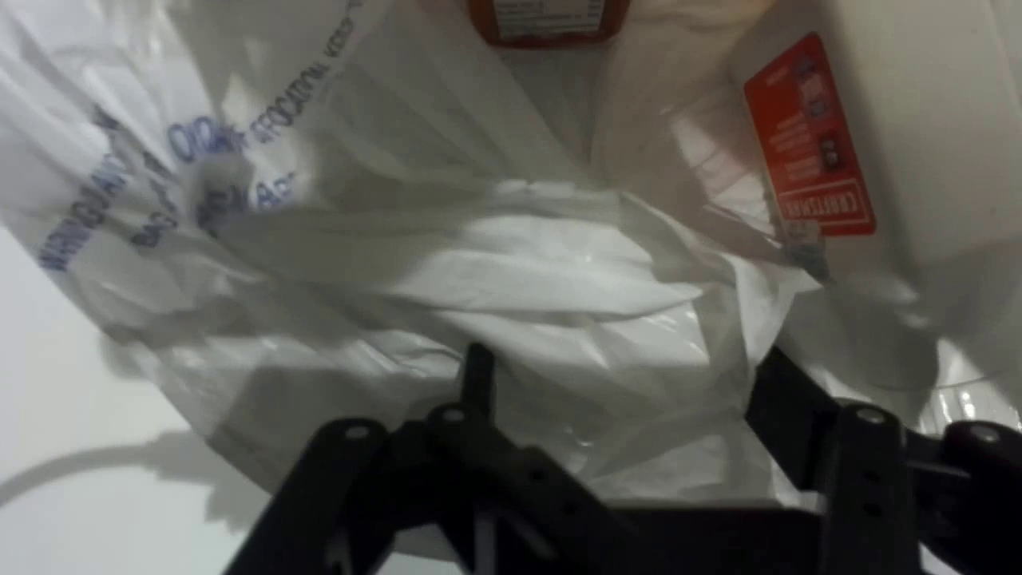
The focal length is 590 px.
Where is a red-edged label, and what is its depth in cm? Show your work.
Location: (793, 98)
Edges: (780, 57), (833, 236)
Size in pixels = √((833 - 780)² + (236 - 57)²) = 187 px
True size ≈ 4.3 cm
Distance = focal length · true size / size in pixels = 590 · 4.3 / 187 = 13.6 cm
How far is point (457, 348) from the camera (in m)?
0.159
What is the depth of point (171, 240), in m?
0.159
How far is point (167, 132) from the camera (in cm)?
15.5
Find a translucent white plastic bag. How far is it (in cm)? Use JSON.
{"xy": [303, 200], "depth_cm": 16.1}
